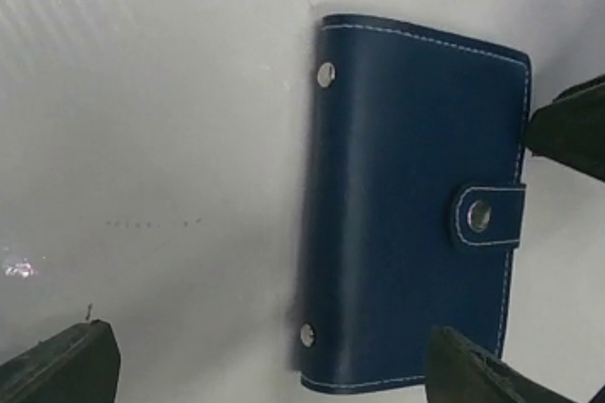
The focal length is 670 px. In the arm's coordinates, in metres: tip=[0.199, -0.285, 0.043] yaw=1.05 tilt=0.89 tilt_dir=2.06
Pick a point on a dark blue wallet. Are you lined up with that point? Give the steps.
Dark blue wallet: at (422, 109)
Spot straight below the gripper: (199, 302)
Gap right in the picture ≈ 0.063 m
Gap up in the picture ≈ 0.052 m
Picture right, in the arm's axes = (cos(yaw), sin(yaw)) = (cos(1.05), sin(1.05)) = (0.498, 0.867)
Picture up, in the arm's axes = (-sin(yaw), cos(yaw)) = (-0.867, 0.498)
Move = gap right × picture right + gap up × picture up = 0.063 × (0.498, 0.867) + 0.052 × (-0.867, 0.498) = (-0.014, 0.081) m
Goal = tip + move = (0.199, -0.285) + (-0.014, 0.081) = (0.185, -0.204) m
Length of the move = √((-0.014)² + 0.081²) = 0.082 m
Lined up (within 0.02 m)? 0.082 ≥ 0.02, so no
